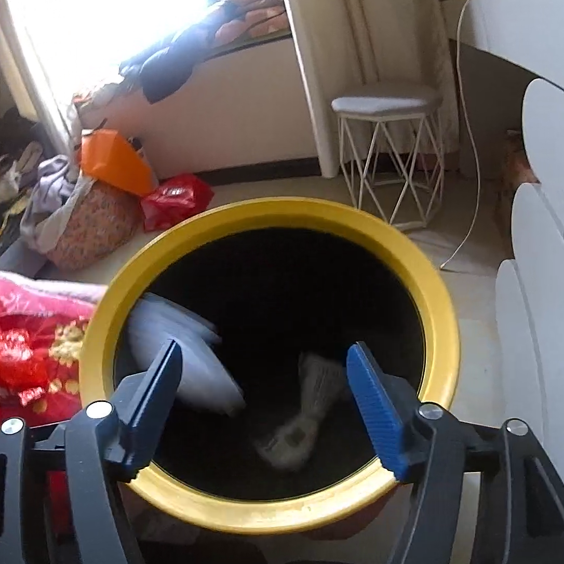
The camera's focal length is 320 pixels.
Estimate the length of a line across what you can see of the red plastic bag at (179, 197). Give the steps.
Physical size: about 35.1 cm
Opposite edges: (144, 215), (208, 184)
Apparent size = sqrt((208 - 144)^2 + (215 - 184)^2) = 71 px
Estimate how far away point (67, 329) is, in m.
0.301
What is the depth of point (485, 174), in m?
1.023
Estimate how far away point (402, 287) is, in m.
0.229
